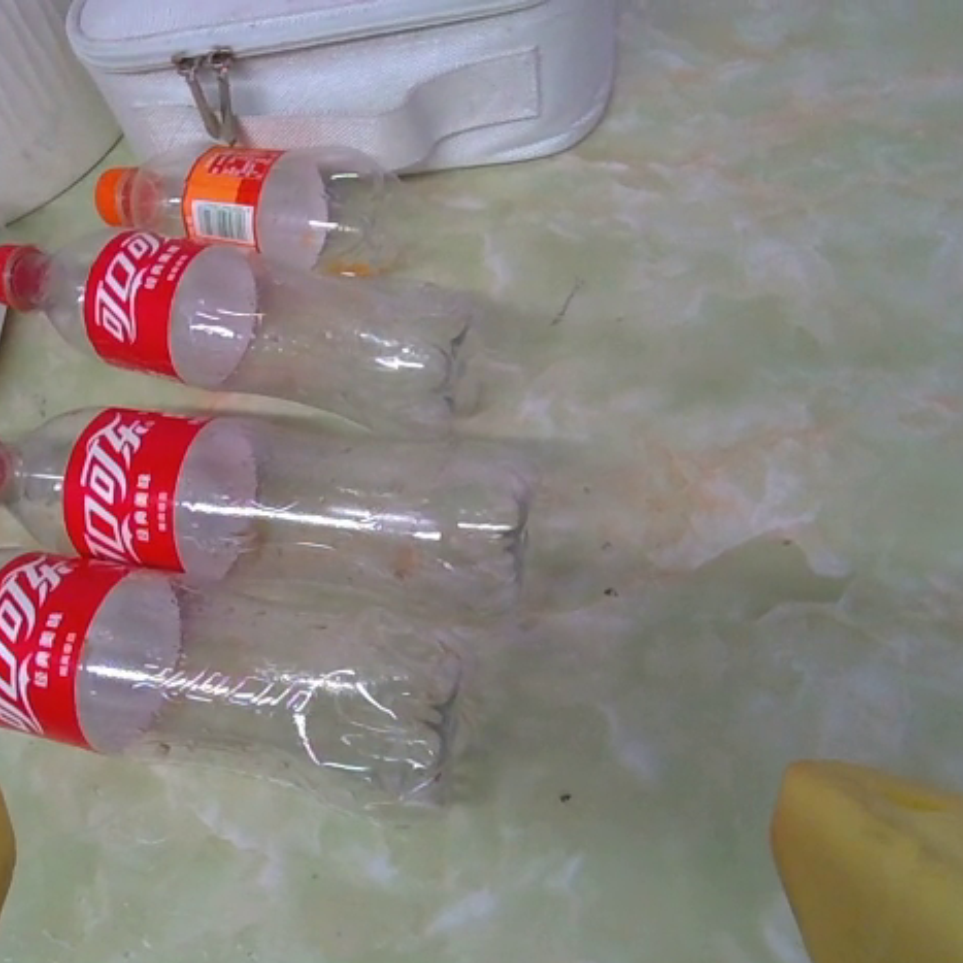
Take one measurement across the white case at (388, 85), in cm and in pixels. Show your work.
True span ≈ 24.2 cm
Endpoints: (100, 85), (609, 85)
Apparent span = 609 − 100 = 509 px
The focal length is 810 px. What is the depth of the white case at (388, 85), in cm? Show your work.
Depth = focal length × true span ÷ apparent span = 810 × 24.2 ÷ 509 = 38.5 cm
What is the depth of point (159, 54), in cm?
35.5
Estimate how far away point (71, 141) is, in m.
0.448
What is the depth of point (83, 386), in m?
0.388
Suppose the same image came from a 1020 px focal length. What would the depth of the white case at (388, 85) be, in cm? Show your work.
Depth = focal length × true span ÷ apparent span = 1020 × 24.2 ÷ 509 = 48.5 cm
